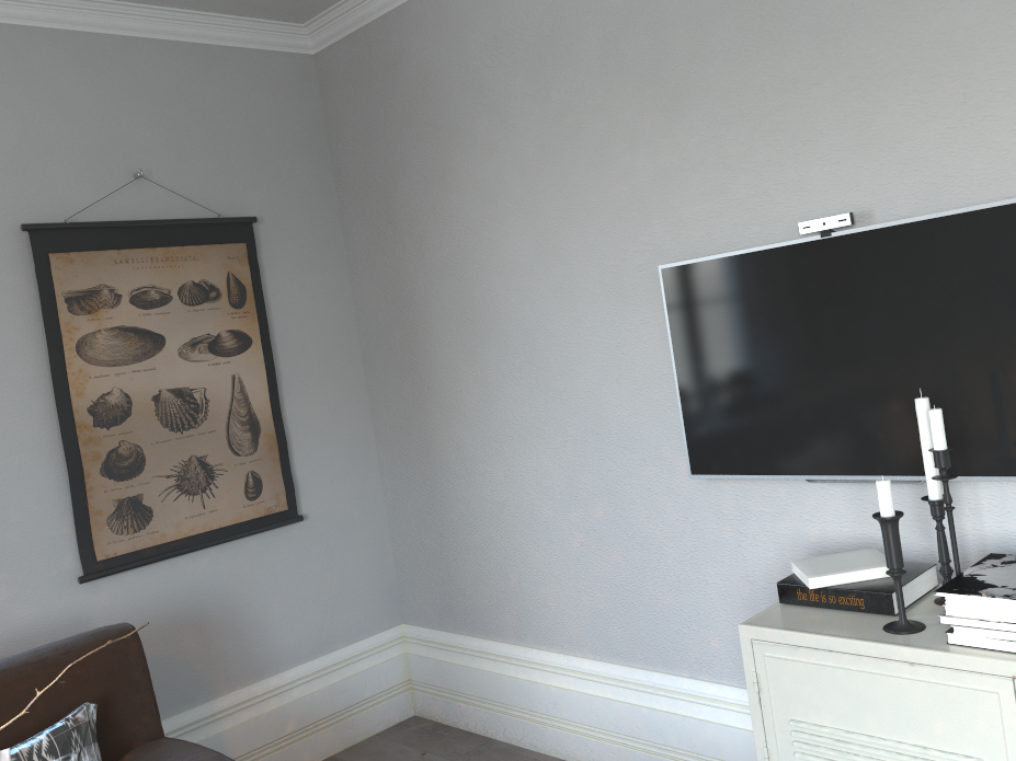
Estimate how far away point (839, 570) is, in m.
2.17
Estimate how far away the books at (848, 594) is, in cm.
216.7
